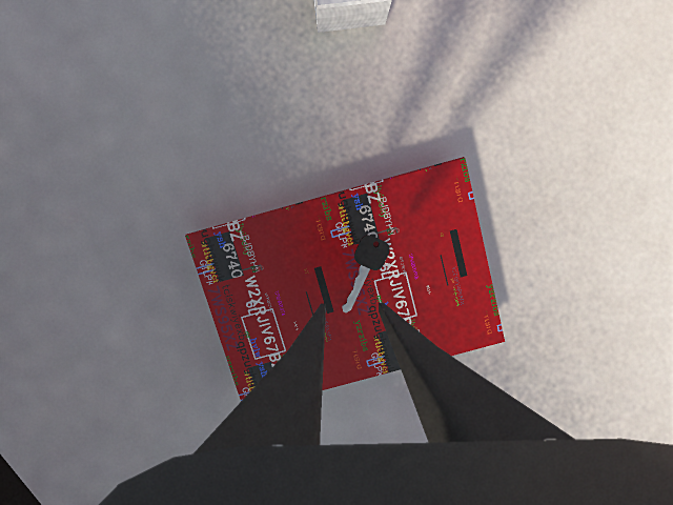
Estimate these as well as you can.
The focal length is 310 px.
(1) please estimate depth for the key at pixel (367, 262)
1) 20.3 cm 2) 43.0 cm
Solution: 1
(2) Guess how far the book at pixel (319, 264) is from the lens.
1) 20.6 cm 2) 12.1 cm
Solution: 1
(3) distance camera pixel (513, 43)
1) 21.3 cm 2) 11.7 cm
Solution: 1
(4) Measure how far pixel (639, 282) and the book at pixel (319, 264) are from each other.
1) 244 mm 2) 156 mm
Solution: 1
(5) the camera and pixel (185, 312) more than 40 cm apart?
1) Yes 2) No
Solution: 2
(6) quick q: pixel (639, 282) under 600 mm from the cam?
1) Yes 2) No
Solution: 1
